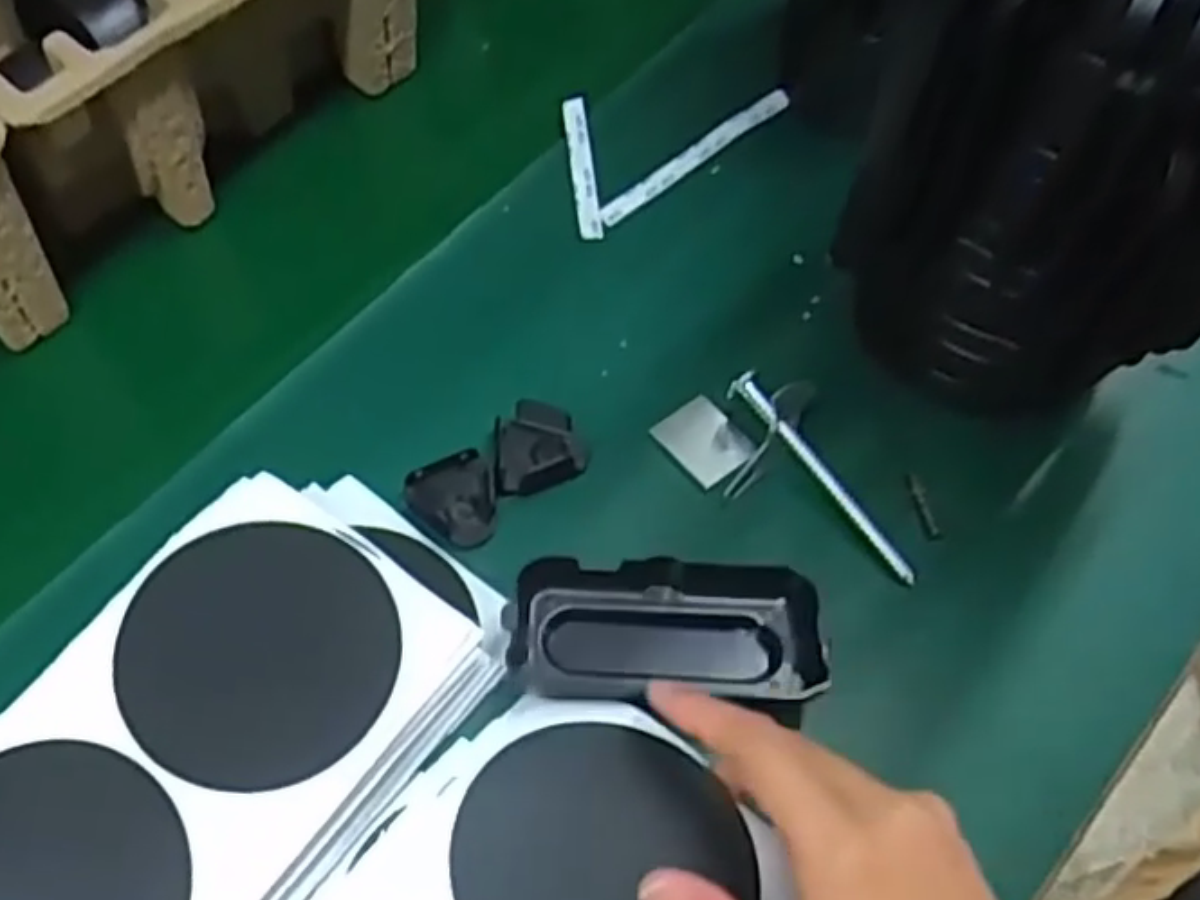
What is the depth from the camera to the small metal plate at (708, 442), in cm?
43.1
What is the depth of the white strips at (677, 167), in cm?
52.2
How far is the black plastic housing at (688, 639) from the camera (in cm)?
38.4
